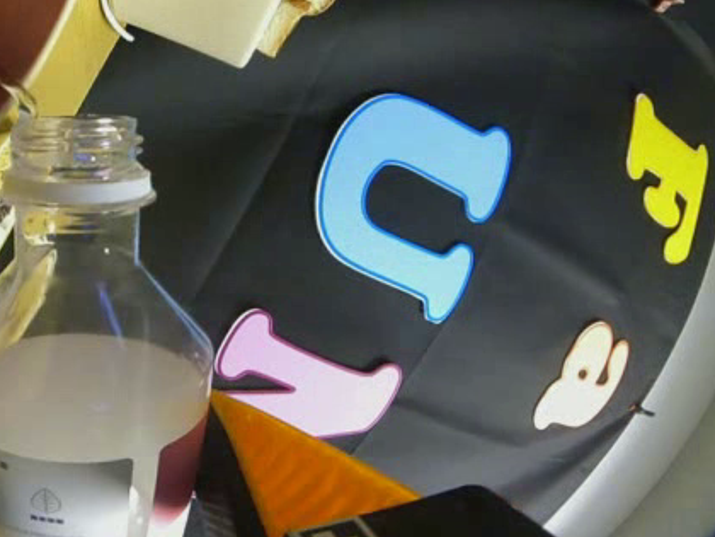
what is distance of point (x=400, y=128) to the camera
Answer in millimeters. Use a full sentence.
From the viewpoint of this photo, point (x=400, y=128) is 844 millimeters away.

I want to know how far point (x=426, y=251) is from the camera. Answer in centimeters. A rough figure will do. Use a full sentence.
The distance from the camera to point (x=426, y=251) is 87 centimeters.

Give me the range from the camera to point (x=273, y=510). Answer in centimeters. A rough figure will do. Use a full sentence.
The range from the camera to point (x=273, y=510) is 10 centimeters.

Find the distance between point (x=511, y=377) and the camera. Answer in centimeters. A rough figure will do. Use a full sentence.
The distance from the camera to point (x=511, y=377) is 96 centimeters.

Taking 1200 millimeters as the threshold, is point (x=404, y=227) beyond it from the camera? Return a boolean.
False

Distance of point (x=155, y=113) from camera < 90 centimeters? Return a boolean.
True

